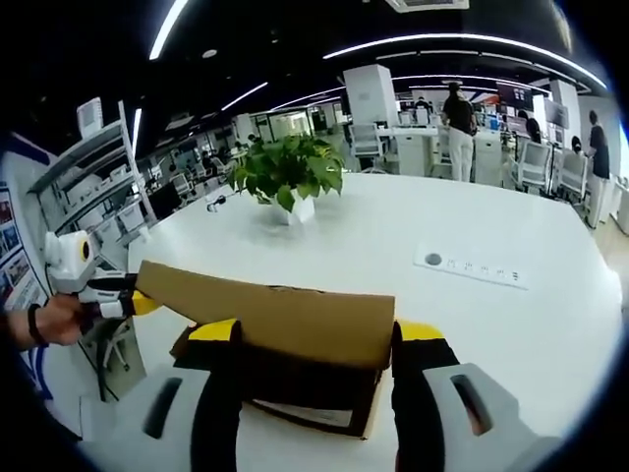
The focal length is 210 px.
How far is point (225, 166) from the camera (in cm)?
515.2
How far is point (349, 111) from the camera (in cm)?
506.5
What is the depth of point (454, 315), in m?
0.279
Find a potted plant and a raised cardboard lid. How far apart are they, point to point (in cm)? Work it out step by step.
Potted plant: pixel (287, 177), depth ≈ 56.8 cm
Raised cardboard lid: pixel (270, 317), depth ≈ 11.4 cm
Difference in the image plane ≈ 21.2 cm
Depth difference = 56.8 − 11.4 = 45.4 cm
Distance = √(difference in the image plane² + depth difference²) = √(21.2² + 45.4²) = 50.1 cm
